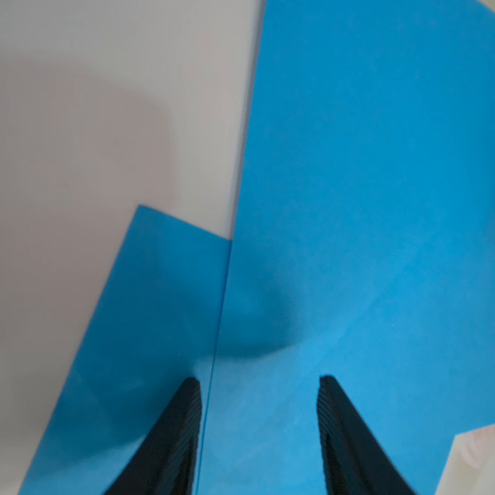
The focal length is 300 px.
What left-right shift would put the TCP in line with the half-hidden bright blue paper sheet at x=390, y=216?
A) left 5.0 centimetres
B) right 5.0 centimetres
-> B
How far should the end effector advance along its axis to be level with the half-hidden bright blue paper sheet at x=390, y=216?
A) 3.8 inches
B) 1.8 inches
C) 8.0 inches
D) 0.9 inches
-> B
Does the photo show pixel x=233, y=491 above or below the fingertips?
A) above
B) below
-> B
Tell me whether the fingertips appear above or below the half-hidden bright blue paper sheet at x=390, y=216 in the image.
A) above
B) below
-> B
